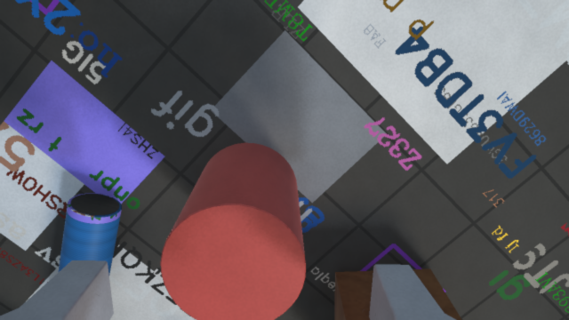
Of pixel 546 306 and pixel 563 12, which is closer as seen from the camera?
pixel 563 12

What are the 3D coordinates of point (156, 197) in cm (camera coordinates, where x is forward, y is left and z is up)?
(16.0, 5.0, -1.5)

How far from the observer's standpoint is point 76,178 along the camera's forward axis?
157 millimetres

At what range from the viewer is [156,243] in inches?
6.54

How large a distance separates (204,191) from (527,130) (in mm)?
122

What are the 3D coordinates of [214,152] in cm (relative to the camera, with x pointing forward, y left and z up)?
(15.4, 2.6, 0.3)

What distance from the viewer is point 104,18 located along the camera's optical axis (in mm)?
139

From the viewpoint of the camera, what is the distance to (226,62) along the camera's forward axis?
0.144 meters

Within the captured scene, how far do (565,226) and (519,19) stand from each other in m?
0.086

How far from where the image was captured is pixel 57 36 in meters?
0.141

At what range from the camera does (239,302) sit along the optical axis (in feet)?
0.359

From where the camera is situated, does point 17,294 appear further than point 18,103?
Yes

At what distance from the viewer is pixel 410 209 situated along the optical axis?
0.163 m

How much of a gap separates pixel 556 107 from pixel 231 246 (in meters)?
0.130

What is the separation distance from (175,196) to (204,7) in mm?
71

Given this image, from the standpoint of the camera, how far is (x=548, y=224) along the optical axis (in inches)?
6.51
